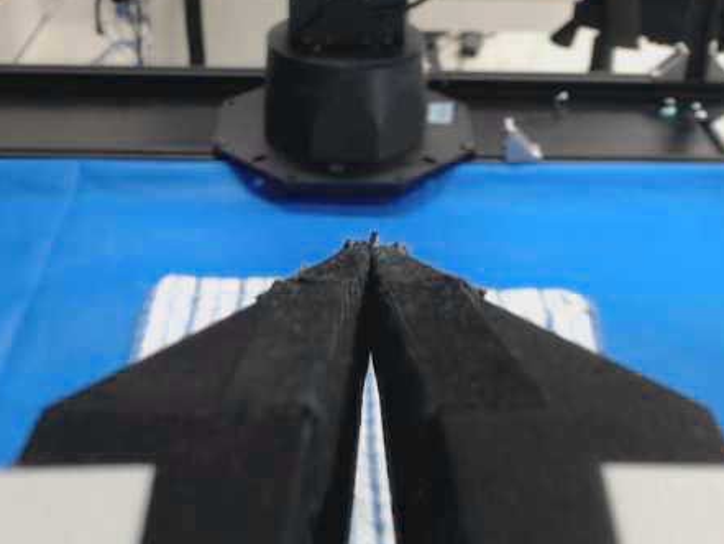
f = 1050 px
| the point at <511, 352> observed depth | 9.8cm |
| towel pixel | <197, 308> |
